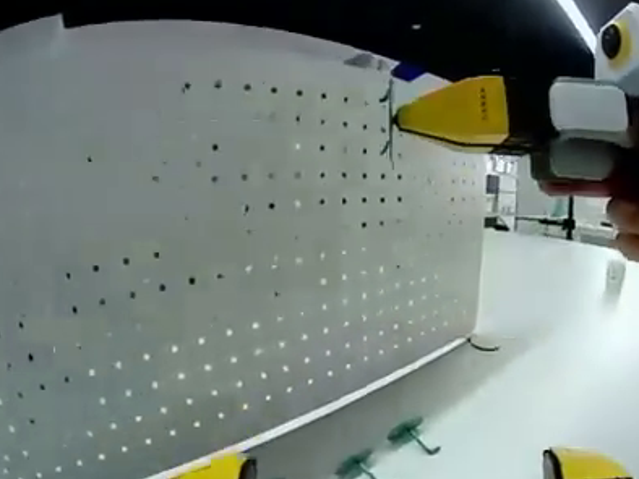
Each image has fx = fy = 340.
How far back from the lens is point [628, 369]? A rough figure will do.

33 cm or so.

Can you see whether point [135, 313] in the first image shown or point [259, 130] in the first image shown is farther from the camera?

Point [259, 130] in the first image shown sits farther back.

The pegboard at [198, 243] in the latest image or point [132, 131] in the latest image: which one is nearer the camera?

Pretty sure it's point [132, 131] in the latest image.

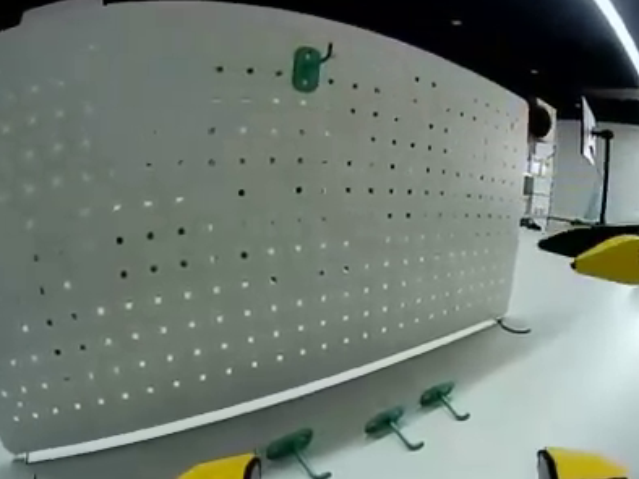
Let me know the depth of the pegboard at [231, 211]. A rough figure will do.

28 cm from the camera.

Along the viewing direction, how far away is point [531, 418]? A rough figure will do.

Looks like 26 cm.

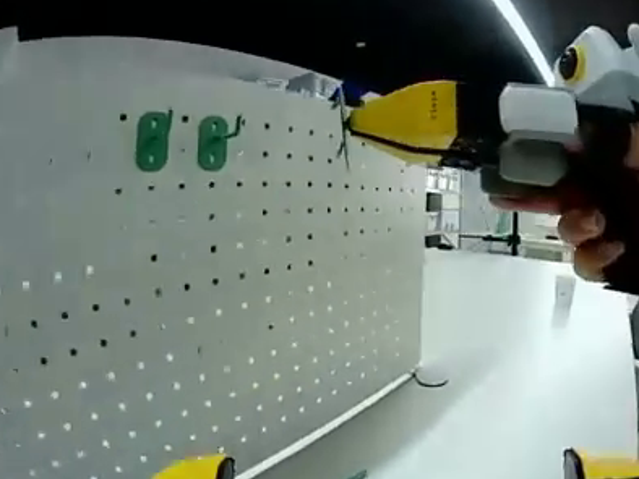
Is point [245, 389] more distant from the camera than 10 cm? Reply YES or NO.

YES.

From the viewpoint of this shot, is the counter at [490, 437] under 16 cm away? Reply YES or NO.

NO.

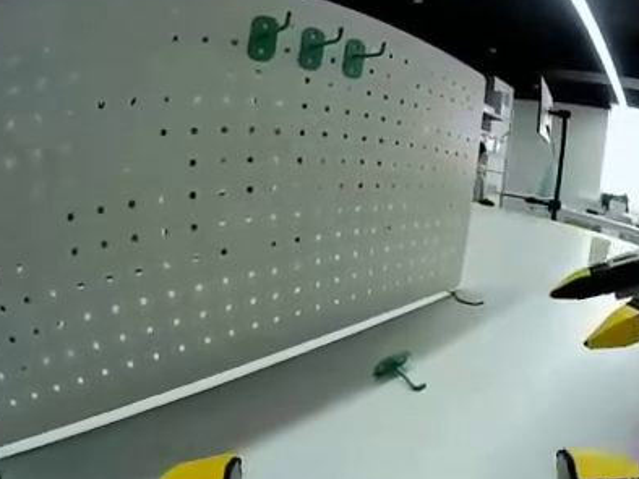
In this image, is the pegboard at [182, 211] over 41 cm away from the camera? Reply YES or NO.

NO.

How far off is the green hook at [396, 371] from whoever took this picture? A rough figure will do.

Roughly 33 cm.

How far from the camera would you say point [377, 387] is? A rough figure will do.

About 31 cm.

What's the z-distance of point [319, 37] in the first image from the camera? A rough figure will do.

About 303 cm.

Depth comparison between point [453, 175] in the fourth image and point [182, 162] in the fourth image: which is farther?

Point [453, 175] in the fourth image, by depth.

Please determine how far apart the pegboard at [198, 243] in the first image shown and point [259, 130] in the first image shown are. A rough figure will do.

Around 11 cm, point to point.

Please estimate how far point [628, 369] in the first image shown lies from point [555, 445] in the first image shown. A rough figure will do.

About 25 cm.

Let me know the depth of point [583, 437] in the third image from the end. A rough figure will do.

Roughly 21 cm.

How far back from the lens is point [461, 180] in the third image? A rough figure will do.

455 cm, roughly.

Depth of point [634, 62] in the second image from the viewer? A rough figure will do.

Close to 197 cm.

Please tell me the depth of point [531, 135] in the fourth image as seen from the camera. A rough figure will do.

About 435 cm.

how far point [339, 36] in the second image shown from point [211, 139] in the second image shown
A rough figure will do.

Approximately 15 cm.

